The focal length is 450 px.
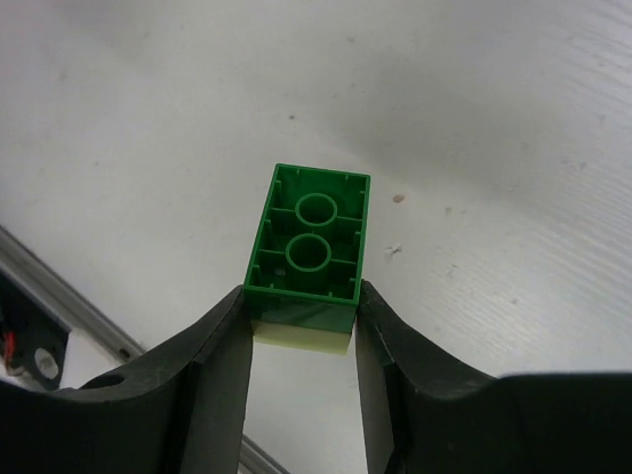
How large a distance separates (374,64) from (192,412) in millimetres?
180

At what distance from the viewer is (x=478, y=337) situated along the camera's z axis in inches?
8.63

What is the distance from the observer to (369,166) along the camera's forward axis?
0.22 metres

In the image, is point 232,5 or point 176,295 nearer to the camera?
point 232,5

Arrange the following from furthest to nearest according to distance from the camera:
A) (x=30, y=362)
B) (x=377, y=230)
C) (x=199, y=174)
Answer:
1. (x=30, y=362)
2. (x=199, y=174)
3. (x=377, y=230)

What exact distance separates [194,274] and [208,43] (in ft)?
0.47

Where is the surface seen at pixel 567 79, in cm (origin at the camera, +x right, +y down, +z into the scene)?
(9.9, -6.2, 17.4)

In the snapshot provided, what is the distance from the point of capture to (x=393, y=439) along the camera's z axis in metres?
0.06

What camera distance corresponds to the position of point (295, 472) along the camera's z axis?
304 mm

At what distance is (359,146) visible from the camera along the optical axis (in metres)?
0.22

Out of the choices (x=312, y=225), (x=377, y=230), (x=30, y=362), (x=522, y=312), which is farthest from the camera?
(x=30, y=362)

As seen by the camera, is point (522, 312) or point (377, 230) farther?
point (377, 230)

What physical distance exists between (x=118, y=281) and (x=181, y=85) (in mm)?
160

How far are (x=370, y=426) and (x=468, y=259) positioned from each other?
0.445 feet

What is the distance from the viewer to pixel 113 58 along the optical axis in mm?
285

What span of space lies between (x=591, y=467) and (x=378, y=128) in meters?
0.20

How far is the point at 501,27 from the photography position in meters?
0.18

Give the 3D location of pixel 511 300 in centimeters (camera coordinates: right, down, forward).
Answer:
(9.0, 3.0, 20.7)

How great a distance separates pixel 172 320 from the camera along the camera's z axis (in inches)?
12.72

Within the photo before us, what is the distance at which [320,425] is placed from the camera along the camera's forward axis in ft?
0.93

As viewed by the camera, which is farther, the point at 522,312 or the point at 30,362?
the point at 30,362

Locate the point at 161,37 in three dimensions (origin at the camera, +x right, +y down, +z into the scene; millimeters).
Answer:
(-90, -117, 262)

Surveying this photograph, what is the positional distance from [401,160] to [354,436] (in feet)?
0.55
